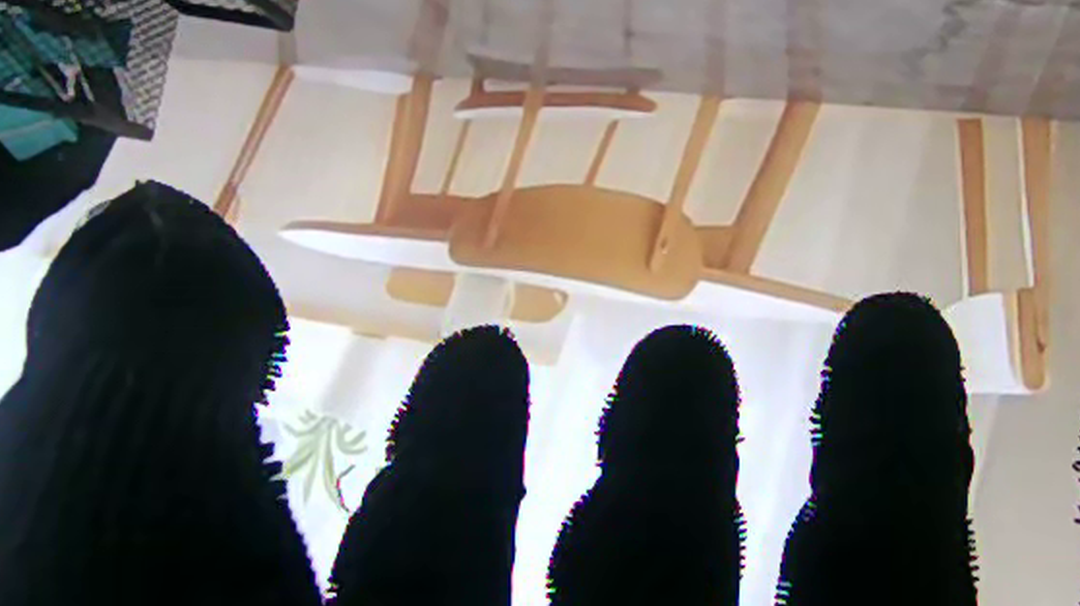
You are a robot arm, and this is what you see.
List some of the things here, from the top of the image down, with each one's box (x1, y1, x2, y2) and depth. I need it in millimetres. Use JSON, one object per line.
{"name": "wooden chair", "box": [449, 97, 850, 319], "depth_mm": 602}
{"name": "green plant", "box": [285, 410, 370, 513], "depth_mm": 644}

